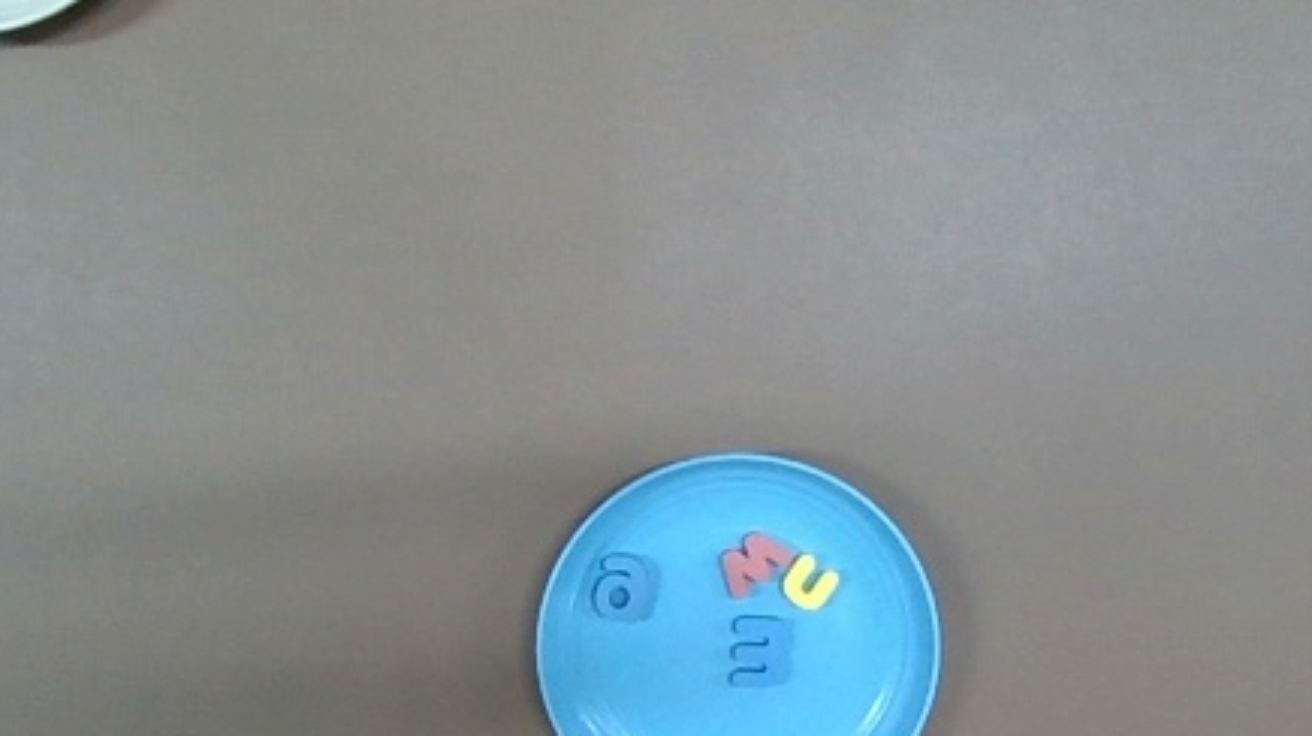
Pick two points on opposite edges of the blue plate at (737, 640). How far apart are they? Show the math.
Physical span ≈ 19.7 cm
Edge pixels: (538, 648), (939, 648)
Apparent span = 939 − 538 = 401 px
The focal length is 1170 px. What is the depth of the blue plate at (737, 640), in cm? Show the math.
Distance from the camera = focal length × physical span / apparent span = 1170 × 19.7 / 401 = 57.5 cm
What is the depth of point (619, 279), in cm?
55.9
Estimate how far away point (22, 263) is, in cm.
55.2
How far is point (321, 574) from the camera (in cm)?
58.4
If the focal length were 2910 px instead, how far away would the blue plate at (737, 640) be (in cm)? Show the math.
Distance from the camera = focal length × physical span / apparent span = 2910 × 19.7 / 401 = 143.0 cm
